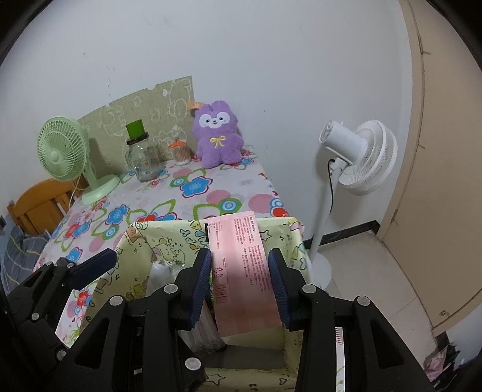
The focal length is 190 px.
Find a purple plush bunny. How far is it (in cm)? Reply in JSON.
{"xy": [218, 134], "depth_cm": 49.0}
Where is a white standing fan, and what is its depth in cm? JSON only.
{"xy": [355, 159], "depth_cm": 52.0}
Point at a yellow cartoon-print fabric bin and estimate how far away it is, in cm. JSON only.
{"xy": [139, 237], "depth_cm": 20.1}
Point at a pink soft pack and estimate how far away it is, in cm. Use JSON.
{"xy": [241, 265], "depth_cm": 11.7}
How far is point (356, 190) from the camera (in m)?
0.53
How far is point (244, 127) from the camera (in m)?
0.61
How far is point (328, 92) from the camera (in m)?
0.55
